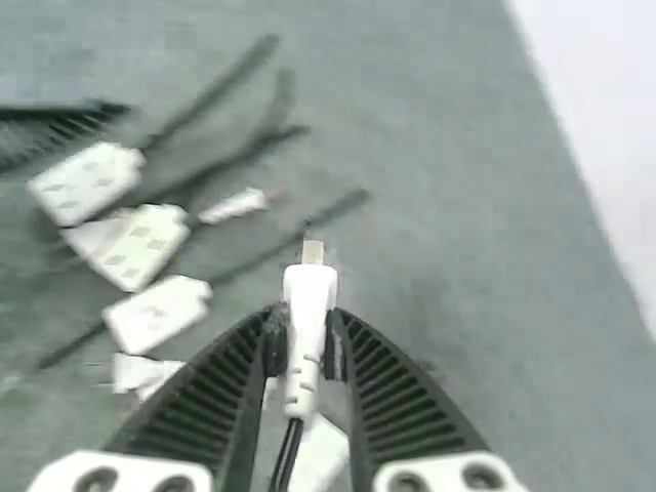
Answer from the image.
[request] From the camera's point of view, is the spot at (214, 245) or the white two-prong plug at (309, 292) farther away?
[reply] the spot at (214, 245)
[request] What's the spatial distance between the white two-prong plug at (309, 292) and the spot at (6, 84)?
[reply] 25.8 centimetres
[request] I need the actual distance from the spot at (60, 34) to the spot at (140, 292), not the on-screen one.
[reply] 16.5 centimetres
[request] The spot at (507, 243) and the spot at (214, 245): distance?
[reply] 22.6 centimetres
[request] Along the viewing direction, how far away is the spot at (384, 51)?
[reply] 34.9 centimetres
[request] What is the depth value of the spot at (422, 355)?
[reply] 34.3 centimetres
